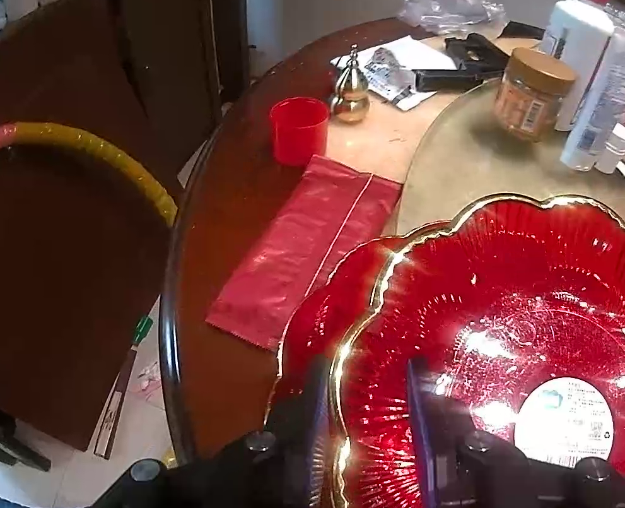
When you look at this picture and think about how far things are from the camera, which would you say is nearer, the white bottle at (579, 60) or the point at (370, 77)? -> the white bottle at (579, 60)
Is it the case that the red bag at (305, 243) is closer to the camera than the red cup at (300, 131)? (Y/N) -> Y
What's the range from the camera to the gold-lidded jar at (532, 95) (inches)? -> 11.7 in
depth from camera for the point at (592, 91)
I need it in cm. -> 26.0 cm
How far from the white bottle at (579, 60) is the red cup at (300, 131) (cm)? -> 28.0 cm
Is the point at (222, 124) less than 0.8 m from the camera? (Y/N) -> Y
